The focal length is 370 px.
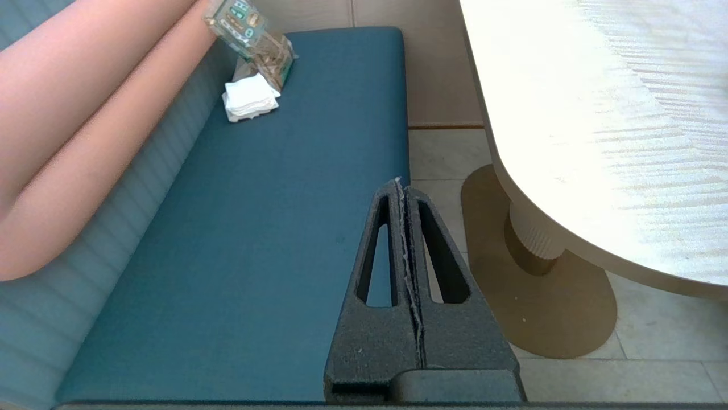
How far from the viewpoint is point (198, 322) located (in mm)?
595

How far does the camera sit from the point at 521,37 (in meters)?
0.529

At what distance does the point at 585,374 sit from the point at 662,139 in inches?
31.71

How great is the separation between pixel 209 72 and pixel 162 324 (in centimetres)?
68.6

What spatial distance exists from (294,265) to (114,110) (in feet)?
1.334

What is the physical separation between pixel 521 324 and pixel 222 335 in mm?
802

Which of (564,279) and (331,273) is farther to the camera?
(564,279)

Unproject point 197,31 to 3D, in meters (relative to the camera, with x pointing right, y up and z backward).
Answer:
(-0.390, 0.412, -0.845)

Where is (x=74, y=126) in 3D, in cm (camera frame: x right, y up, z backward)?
(-44.4, 12.7, -55.3)

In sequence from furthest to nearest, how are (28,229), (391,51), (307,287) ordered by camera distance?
(391,51), (307,287), (28,229)

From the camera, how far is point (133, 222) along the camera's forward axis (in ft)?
2.314

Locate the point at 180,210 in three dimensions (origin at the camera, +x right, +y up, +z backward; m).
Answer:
(-0.386, 0.000, -0.761)

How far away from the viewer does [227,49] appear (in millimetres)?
1071

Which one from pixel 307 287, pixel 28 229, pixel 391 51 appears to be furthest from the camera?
pixel 391 51

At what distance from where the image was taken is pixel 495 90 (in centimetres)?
44.1

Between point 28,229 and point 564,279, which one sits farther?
point 564,279

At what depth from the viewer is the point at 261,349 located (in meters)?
0.559

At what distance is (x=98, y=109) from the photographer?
1.991 ft

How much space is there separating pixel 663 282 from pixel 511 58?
330mm

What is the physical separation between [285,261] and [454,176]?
0.956 m

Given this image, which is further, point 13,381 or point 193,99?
point 193,99

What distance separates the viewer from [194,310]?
609 mm

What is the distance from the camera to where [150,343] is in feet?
1.893
